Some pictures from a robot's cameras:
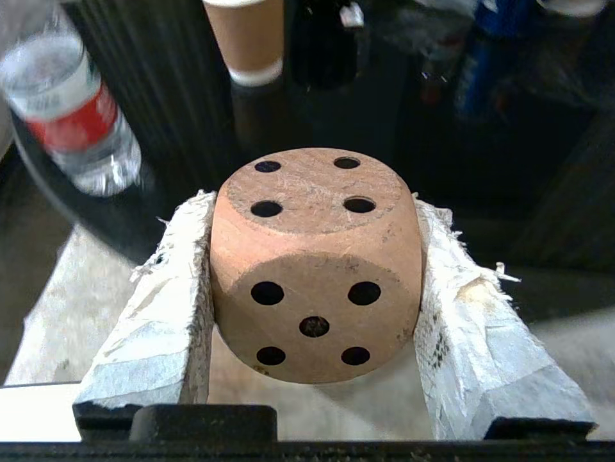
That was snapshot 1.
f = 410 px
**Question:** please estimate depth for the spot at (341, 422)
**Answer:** The distance from the camera to the spot at (341, 422) is 63.6 centimeters.

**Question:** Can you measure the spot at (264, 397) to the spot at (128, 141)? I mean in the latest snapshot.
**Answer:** The distance from the spot at (264, 397) to the spot at (128, 141) is 47.9 centimeters.

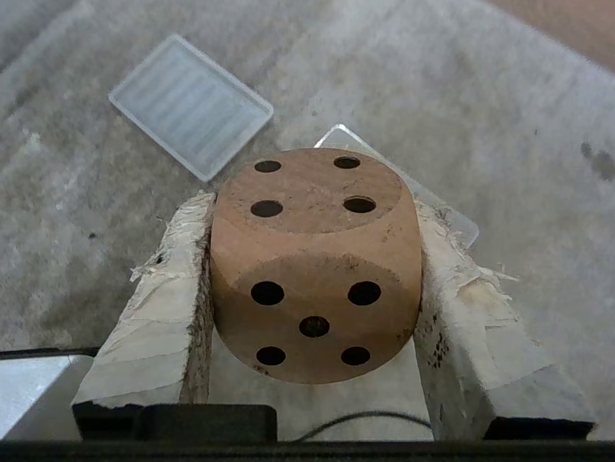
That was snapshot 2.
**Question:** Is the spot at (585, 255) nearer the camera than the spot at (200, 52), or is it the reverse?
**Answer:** Checking the spot at (585, 255) against the spot at (200, 52), the one with less depth is the spot at (585, 255).

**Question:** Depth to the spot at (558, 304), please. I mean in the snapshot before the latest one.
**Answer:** The depth of the spot at (558, 304) is 29.0 centimeters.

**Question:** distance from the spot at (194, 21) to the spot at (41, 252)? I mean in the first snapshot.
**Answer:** In the real scene, the spot at (194, 21) and the spot at (41, 252) are separated by 62.6 centimeters, point to point.

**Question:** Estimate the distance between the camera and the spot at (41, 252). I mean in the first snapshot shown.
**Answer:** The z-distance from the camera to the spot at (41, 252) is 82.9 centimeters.

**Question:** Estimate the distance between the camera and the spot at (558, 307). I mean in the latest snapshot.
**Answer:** The camera is separated from the spot at (558, 307) by 64.2 centimeters.

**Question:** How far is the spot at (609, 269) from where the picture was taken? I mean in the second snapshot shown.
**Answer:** In camera coordinates, the spot at (609, 269) has a depth of 65.5 centimeters.

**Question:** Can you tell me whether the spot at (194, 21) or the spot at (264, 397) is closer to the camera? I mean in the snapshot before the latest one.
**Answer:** Weighing the spot at (194, 21) against the spot at (264, 397) for camera distance, the nearer is the spot at (194, 21).

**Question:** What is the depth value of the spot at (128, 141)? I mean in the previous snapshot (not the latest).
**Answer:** Measured from the camera, the spot at (128, 141) is 34.6 centimeters away.

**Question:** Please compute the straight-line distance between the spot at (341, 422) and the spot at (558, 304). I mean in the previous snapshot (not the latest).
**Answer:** The spot at (558, 304) lies at a distance from the spot at (341, 422) of about 44.0 centimeters.

